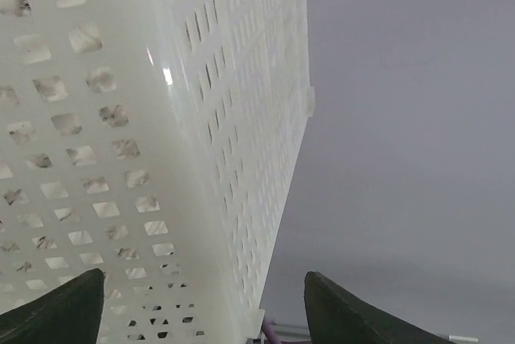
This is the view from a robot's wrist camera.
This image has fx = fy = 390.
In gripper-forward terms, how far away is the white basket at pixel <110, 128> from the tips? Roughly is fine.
Approx. 2 cm.

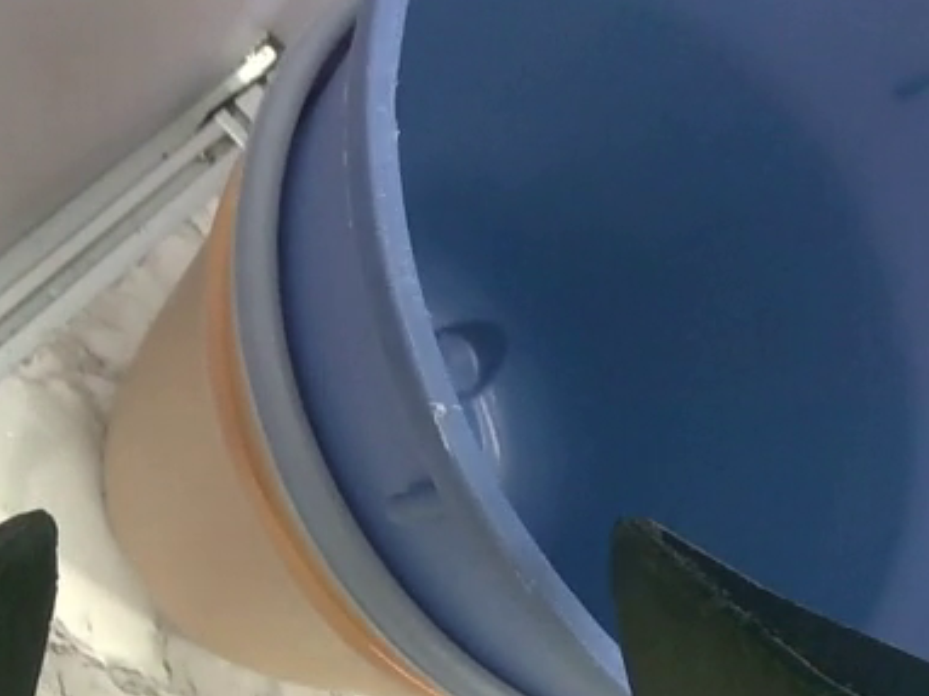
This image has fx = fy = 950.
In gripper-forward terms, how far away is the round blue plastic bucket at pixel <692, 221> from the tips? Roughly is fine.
Approx. 20 cm.

